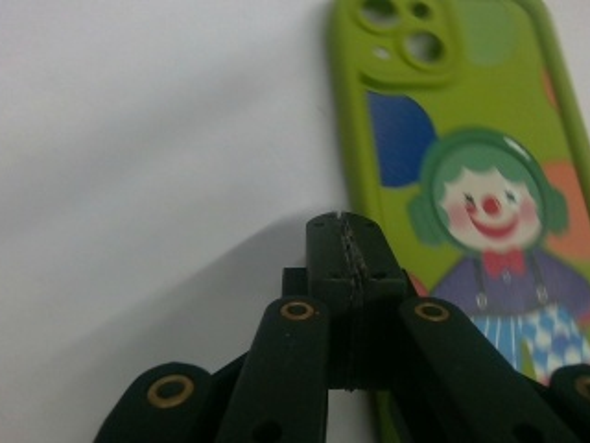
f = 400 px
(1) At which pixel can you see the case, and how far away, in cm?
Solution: (x=493, y=205), 12.0 cm
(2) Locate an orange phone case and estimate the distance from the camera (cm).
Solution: orange phone case not found
